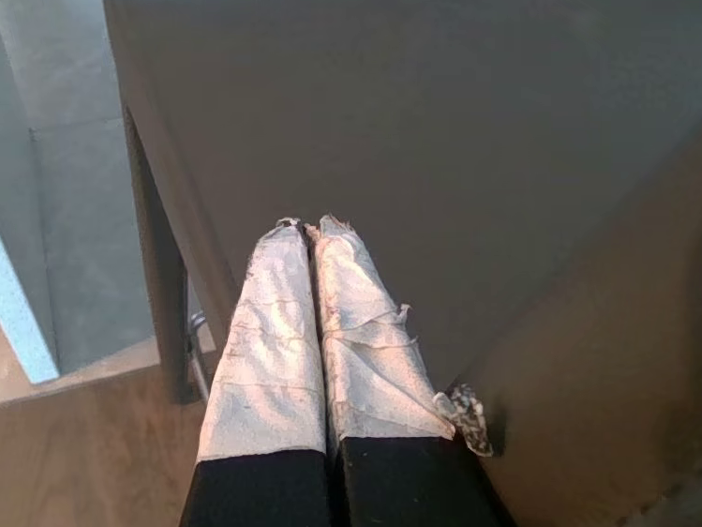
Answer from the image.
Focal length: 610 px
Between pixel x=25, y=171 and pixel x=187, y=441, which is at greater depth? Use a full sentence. Given pixel x=25, y=171 and pixel x=187, y=441, the farther one from the lens is pixel x=25, y=171.
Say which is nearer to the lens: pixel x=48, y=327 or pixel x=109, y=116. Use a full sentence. Between pixel x=109, y=116 and pixel x=48, y=327, the nearer to the camera turns out to be pixel x=48, y=327.
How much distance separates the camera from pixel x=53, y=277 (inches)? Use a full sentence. Seen from the camera, pixel x=53, y=277 lies at a depth of 37.0 in.
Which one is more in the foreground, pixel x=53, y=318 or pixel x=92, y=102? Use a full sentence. Between pixel x=53, y=318 and pixel x=92, y=102, the one that comes first in depth is pixel x=53, y=318.
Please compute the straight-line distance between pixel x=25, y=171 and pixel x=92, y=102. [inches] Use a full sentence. The distance separating pixel x=25, y=171 and pixel x=92, y=102 is roughly 14.7 in.
